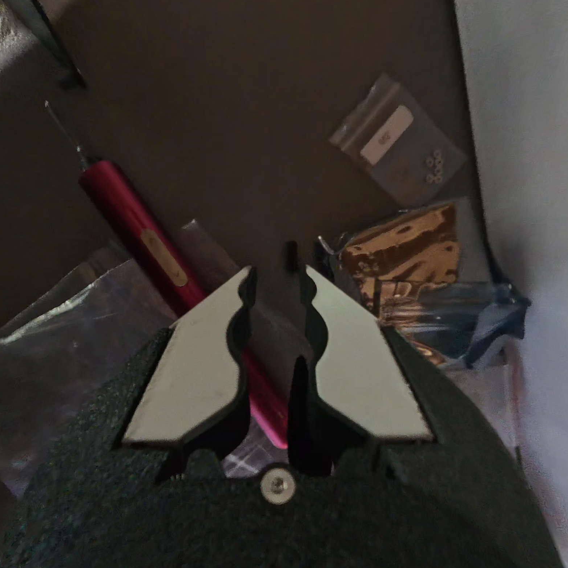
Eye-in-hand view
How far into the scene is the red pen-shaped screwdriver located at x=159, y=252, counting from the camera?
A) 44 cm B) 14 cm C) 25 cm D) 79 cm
B)

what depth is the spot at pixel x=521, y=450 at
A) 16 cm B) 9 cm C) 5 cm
A)

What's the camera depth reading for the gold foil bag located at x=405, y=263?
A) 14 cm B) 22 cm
A)

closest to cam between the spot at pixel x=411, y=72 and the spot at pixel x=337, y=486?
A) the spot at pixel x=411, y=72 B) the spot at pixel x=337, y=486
B)

